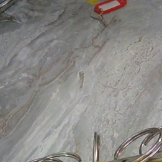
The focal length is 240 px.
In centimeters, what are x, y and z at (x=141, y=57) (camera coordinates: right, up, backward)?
(7.1, 2.8, -28.4)

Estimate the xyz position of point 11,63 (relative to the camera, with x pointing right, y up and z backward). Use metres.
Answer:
(-0.088, 0.022, -0.314)

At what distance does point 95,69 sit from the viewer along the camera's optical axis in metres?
0.29

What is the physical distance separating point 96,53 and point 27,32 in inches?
4.32

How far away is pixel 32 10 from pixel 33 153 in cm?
22.5

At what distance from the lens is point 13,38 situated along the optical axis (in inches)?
13.49

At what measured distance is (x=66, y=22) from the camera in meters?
0.34

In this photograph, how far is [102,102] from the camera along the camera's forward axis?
0.844 ft

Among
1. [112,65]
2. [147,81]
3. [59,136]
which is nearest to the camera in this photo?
[59,136]

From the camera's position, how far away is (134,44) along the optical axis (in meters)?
0.30

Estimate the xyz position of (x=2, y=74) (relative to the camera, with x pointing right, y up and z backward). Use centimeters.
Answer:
(-9.7, 0.8, -30.6)

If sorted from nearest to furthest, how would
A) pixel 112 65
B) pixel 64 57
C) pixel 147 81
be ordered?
pixel 147 81 → pixel 112 65 → pixel 64 57

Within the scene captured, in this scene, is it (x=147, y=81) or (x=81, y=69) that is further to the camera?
(x=81, y=69)

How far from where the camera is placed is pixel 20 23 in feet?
1.18

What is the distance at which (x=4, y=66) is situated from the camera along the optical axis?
314 mm

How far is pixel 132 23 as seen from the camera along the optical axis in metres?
0.32

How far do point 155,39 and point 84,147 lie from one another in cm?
15.8

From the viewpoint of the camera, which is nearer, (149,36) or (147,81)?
(147,81)

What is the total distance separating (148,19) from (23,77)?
6.98 inches

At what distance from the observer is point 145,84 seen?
26.0 centimetres

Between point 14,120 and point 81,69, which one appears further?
point 81,69

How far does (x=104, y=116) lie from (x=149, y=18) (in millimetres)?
154

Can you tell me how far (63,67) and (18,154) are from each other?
0.370ft
